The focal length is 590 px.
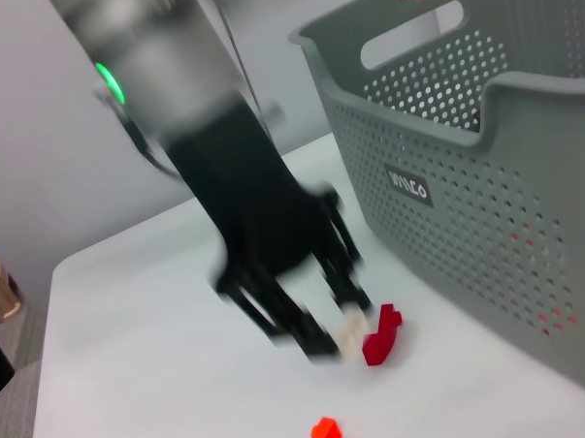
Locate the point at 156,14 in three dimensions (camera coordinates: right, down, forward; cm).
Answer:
(-6.4, -9.7, 27.9)

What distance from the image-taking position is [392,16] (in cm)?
52.7

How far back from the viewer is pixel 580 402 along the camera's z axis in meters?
0.332

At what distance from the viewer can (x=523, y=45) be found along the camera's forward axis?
56.9 centimetres

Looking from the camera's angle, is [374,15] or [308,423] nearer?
[308,423]

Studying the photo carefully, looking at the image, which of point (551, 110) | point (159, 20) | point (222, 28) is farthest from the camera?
point (222, 28)

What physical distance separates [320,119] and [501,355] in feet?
1.698

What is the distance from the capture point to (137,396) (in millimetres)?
479

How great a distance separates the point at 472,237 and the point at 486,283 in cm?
3.5

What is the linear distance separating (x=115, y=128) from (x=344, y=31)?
1.222ft

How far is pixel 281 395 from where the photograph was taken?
0.420m

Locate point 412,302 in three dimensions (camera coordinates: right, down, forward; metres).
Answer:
(0.093, 0.065, 0.454)

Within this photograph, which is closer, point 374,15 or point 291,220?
point 291,220

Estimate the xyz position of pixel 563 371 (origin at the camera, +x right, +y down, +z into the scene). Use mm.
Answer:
(156, 88, 343)

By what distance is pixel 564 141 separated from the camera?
0.239m

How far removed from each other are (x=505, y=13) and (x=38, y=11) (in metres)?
0.510

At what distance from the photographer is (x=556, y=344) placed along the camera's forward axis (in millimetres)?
331

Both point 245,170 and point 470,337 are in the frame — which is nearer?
point 245,170

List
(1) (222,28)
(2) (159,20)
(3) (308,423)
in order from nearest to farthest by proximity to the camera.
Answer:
(2) (159,20)
(3) (308,423)
(1) (222,28)

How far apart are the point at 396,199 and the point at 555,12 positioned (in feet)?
0.855

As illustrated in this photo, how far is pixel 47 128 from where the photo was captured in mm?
737

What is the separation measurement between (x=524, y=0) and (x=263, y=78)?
350 millimetres

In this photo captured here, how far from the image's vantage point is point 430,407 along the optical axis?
0.366 metres
